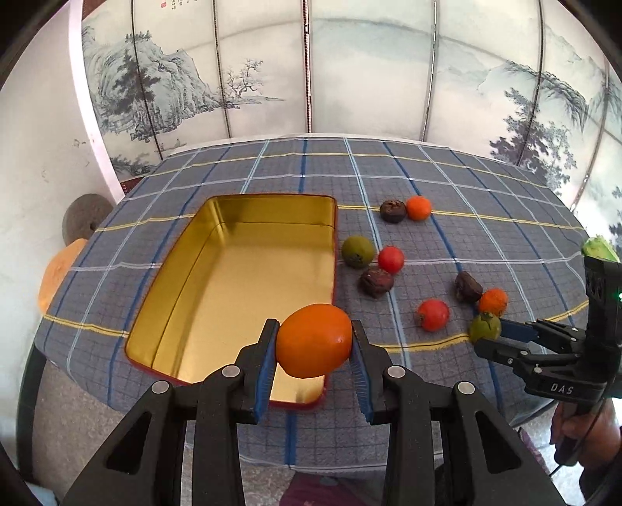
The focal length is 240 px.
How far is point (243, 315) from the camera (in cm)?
21.9
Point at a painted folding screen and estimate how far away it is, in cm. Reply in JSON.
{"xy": [311, 66], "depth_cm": 69.3}
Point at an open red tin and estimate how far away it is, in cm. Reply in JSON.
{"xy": [233, 273], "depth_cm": 25.7}
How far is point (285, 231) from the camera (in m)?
0.307
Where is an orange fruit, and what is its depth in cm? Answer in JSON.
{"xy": [314, 341], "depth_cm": 9.6}
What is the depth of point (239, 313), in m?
0.221
